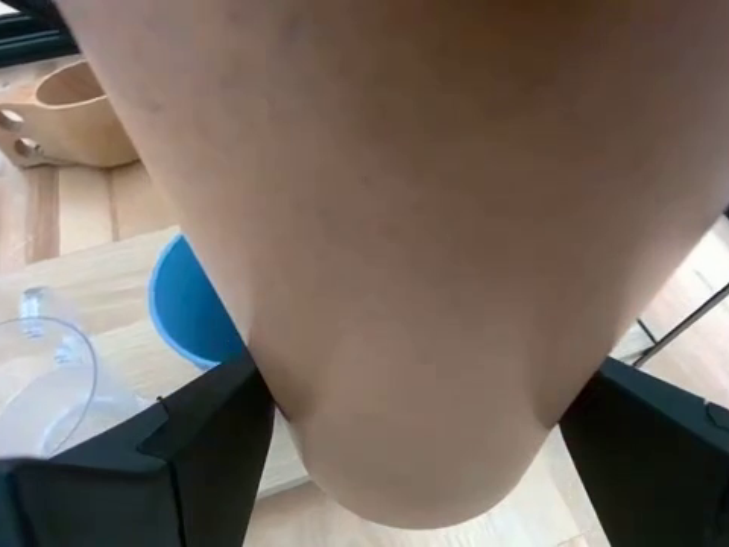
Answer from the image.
The range from the camera to pixel (720, 397) is 32.3 cm.
Between pixel (526, 488) and pixel (312, 380), the lens is nearest to pixel (312, 380).
The distance between the lens and pixel (603, 180) is 4.1 cm.
